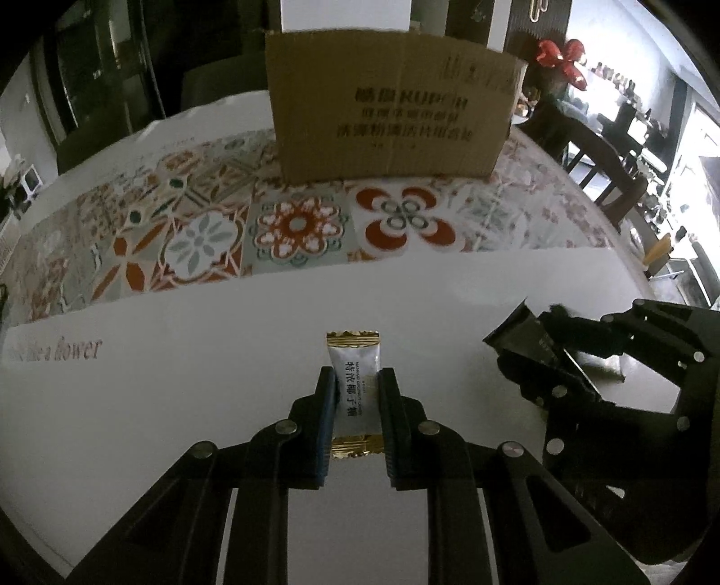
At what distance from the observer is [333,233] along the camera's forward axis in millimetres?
215

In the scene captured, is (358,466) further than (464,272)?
No

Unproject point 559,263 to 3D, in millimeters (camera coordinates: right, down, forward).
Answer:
(192, -40, 210)

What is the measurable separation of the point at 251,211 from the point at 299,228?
56 mm

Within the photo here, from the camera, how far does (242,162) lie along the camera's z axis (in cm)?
28.2

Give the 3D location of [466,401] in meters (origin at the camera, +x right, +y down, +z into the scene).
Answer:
(0.065, 0.057, 0.149)

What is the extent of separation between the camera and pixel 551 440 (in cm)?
7.6

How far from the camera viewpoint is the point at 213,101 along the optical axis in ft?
1.559

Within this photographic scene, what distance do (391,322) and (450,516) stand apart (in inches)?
5.33

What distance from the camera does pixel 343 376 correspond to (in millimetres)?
117

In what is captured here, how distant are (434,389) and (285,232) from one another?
0.163 meters

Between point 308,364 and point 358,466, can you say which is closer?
point 358,466

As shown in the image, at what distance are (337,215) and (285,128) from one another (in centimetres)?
9.1

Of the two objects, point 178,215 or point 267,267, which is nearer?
point 267,267

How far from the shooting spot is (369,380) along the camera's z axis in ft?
0.385

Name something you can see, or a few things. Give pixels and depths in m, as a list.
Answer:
- white candy packet (354,387): 0.117 m
- worktop (180,324): 0.170 m
- cardboard box (387,113): 0.194 m

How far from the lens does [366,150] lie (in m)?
0.226

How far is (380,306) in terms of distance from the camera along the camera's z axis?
0.181m
